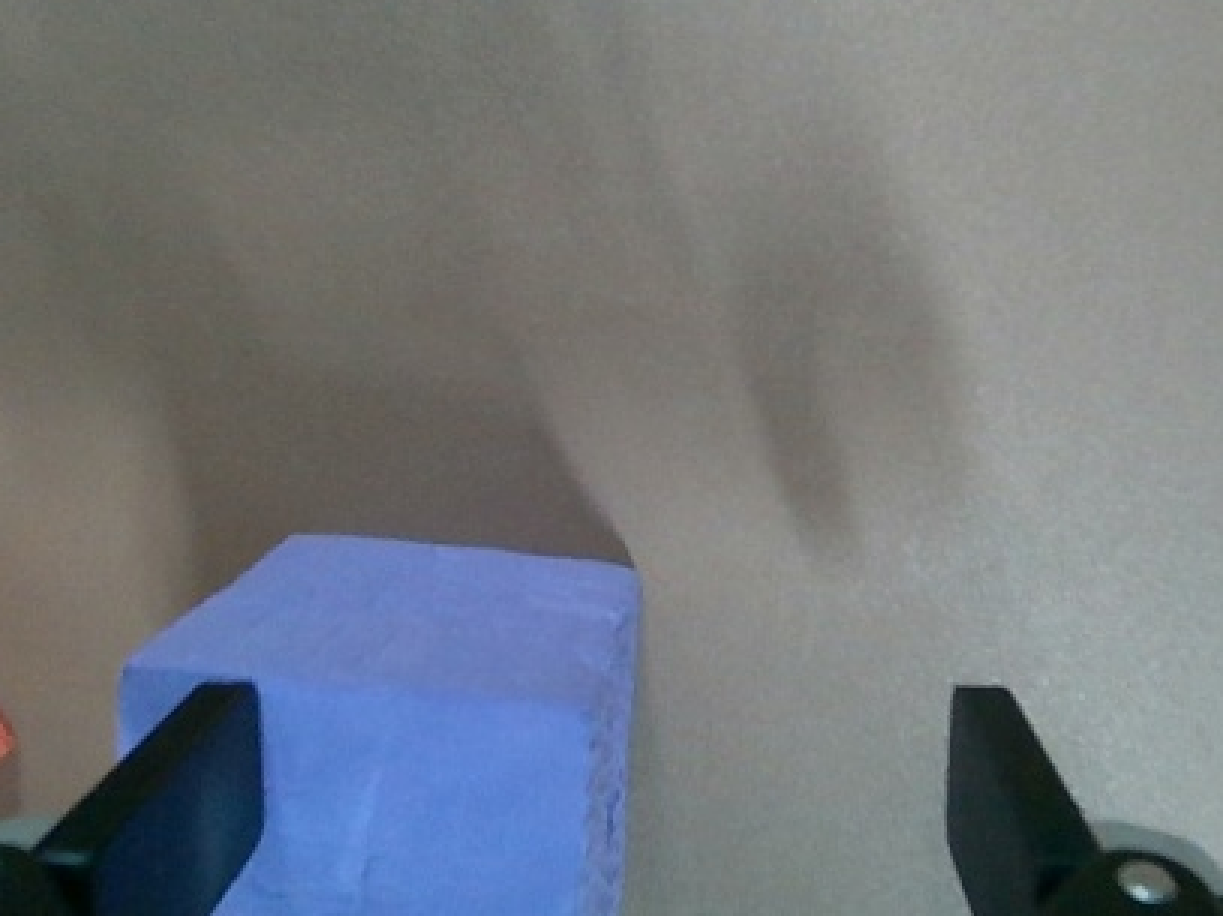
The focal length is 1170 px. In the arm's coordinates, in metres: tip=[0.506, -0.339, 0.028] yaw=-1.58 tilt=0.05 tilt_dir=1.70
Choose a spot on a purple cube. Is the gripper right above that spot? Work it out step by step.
Purple cube: pixel (389, 773)
Spot straight below the gripper: (609, 744)
Gap right in the picture ≈ -0.025 m
Gap up in the picture ≈ 0.008 m, ignoring height (the point only appears below the landing spot because of the viewpoint)
Picture right, in the arm's axes = (cos(yaw), sin(yaw)) = (cos(-1.58), sin(-1.58)) = (-0.009, -1.000)
Picture up, in the arm's axes = (-sin(yaw), cos(yaw)) = (1.000, -0.009)
Move = gap right * picture right + gap up * picture up = -0.025 * (-0.009, -1.000) + 0.008 * (1.000, -0.009) = (0.008, 0.025) m
Target = tip + move = (0.506, -0.339) + (0.008, 0.025) = (0.514, -0.314) m
Length of the move = sqrt(0.008^2 + 0.025^2) = 0.026 m
Lined up (within 0.02 m)? 0.026 >= 0.02, so no
